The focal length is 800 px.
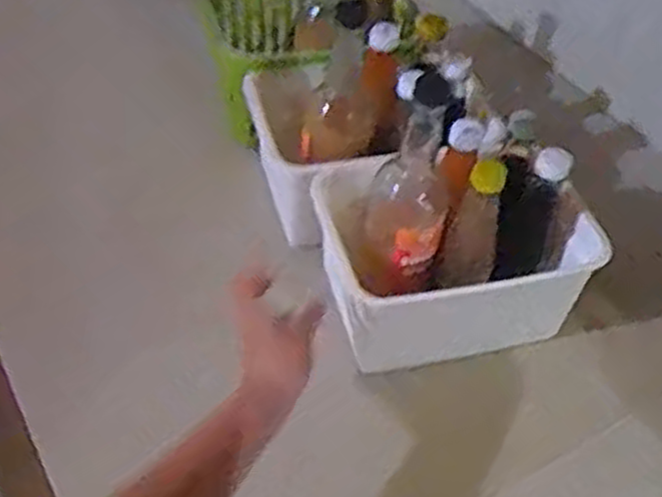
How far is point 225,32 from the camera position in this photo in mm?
1040

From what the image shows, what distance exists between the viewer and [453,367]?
0.822 meters

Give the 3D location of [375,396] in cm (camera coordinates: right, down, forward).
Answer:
(4.3, 14.3, 77.8)

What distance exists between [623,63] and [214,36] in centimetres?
55.7

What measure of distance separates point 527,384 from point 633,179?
1.389 ft

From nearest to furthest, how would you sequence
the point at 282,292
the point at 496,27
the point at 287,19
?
1. the point at 282,292
2. the point at 287,19
3. the point at 496,27

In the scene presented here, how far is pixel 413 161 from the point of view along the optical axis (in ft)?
2.502

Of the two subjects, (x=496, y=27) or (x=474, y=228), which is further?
(x=496, y=27)

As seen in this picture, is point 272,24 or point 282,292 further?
point 272,24

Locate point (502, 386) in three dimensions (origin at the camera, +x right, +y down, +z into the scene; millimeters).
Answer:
(175, 141, 815)

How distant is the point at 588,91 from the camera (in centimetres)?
114.0

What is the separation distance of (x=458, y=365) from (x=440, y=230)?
147 mm

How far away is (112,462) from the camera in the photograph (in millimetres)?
767

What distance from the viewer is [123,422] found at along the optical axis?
778mm

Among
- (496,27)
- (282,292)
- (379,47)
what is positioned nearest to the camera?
(282,292)

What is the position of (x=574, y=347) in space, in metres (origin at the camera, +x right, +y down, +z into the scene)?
(0.261, 0.106, 0.854)

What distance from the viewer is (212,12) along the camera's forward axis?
106.1cm

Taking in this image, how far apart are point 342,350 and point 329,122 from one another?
0.768ft

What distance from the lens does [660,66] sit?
106.5 cm

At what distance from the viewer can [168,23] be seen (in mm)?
1165

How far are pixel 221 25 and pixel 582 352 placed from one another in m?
0.595

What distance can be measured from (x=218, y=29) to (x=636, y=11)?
1.834 ft

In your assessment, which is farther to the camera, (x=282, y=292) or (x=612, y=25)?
(x=612, y=25)
